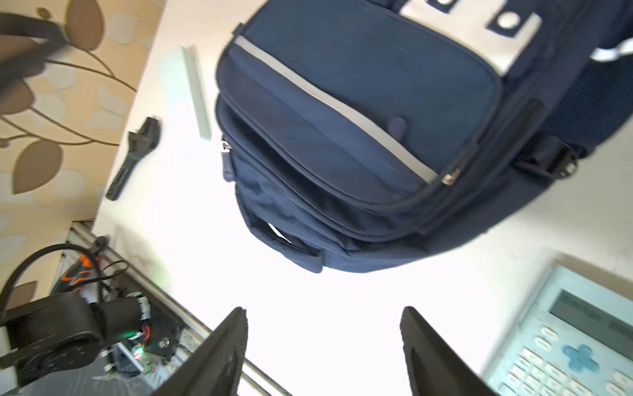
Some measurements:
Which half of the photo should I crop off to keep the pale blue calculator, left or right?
Left.
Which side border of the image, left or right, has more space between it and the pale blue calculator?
Left.
